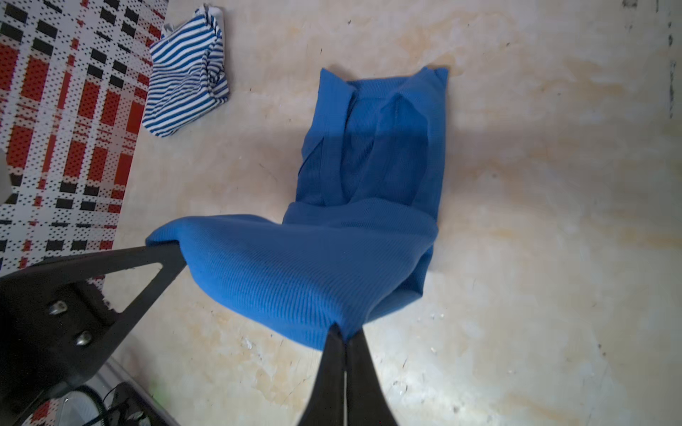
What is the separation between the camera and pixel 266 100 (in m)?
0.358

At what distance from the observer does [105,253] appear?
0.153m

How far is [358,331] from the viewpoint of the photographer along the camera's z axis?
87 mm

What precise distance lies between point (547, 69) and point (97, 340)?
0.387 metres

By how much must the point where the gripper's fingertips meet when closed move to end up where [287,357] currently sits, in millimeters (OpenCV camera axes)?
(-68, 119, 196)

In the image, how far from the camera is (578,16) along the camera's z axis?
208mm

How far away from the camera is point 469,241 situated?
8.77 inches

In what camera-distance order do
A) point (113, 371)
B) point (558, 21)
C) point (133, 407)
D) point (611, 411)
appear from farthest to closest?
point (113, 371) → point (133, 407) → point (558, 21) → point (611, 411)

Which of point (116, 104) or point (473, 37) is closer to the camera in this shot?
point (473, 37)

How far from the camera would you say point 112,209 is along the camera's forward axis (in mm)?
542

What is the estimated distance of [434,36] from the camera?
0.260 m

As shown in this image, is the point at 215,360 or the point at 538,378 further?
the point at 215,360

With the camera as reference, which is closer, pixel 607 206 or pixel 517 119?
pixel 607 206

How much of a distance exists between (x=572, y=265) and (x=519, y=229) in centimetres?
4.3

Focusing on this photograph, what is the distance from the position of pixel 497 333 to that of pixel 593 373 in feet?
0.204

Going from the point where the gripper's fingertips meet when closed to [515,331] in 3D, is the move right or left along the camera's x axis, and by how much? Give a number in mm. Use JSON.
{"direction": "right", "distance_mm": 144}

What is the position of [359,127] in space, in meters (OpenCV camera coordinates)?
(0.017, -0.089, 0.282)

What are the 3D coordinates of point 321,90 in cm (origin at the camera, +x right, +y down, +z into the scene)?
(-2.9, -13.9, 30.3)

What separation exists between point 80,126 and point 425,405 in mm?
736

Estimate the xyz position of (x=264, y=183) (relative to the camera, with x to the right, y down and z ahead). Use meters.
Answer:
(-0.114, -0.033, 0.340)

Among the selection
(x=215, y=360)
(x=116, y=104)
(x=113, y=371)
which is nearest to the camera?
(x=215, y=360)

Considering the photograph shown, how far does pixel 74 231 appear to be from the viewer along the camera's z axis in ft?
1.620

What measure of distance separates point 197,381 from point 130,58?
0.637m

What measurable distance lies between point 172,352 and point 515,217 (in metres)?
0.501

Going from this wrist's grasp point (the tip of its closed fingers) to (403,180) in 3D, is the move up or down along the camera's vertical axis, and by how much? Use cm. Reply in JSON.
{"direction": "up", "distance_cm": 7.7}

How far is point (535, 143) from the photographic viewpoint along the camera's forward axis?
210 millimetres

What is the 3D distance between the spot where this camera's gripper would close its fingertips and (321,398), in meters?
0.034
